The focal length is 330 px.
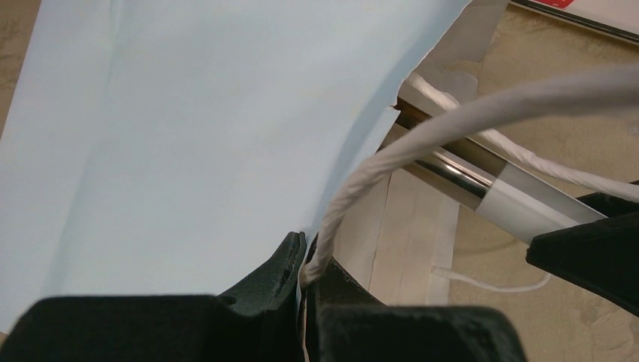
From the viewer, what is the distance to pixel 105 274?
0.883 ft

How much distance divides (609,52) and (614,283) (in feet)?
0.883

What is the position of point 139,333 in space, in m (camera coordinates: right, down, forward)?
(-0.018, 0.015, 0.031)

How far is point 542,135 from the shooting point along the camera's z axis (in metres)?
0.284

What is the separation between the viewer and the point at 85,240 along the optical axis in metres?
0.275

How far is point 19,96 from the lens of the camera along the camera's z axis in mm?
287

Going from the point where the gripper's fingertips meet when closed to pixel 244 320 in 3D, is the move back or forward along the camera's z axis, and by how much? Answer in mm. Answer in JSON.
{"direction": "back", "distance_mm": 106}

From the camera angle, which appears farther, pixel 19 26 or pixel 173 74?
pixel 19 26

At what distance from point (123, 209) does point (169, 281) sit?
0.077 m

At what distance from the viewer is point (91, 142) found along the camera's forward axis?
28.4 cm

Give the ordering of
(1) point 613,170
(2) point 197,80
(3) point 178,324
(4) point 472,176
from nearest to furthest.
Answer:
(3) point 178,324 → (4) point 472,176 → (2) point 197,80 → (1) point 613,170

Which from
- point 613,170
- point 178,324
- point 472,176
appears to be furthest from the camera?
point 613,170

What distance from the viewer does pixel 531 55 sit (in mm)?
289

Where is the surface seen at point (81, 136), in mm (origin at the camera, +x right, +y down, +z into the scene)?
(-215, -42, 285)

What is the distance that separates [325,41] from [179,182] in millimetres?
158

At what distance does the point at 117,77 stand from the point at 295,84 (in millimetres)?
170

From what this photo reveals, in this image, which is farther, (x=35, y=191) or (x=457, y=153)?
(x=35, y=191)

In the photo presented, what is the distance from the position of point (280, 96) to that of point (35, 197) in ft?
0.766

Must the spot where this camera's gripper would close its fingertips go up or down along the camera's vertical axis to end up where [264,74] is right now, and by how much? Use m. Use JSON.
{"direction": "up", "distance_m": 0.104}

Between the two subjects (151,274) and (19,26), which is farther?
(19,26)

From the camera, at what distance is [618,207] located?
0.138 meters

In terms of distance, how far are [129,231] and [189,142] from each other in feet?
0.306

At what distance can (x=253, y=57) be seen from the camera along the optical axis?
0.238m

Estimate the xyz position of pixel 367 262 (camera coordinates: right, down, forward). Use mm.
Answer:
(36, 65, 270)

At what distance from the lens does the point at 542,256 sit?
135mm

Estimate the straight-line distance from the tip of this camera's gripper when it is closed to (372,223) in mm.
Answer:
131

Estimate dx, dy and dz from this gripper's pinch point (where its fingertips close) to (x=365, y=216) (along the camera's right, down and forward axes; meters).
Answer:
(0.041, 0.003, 0.121)
